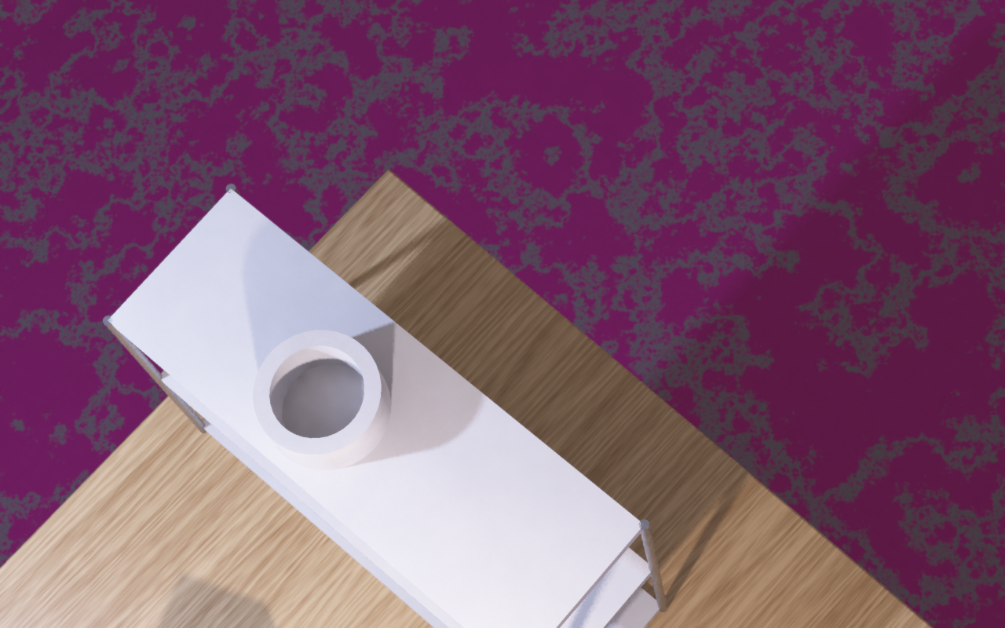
depth of the surface at (197, 425) ... 2.09 m
estimated 3D distance, the surface at (330, 257) to the surface at (717, 81) ... 1.18 m
closest between the surface at (601, 263) and the surface at (544, 576) ... the surface at (544, 576)
depth gap the surface at (717, 81) vs the surface at (330, 257) ... 1.04 m
the surface at (146, 146) → the surface at (896, 509) length ... 1.23 m
the surface at (197, 425) distance from the surface at (601, 263) ... 1.14 m
lens-to-surface at (146, 146) distance ... 3.27 m
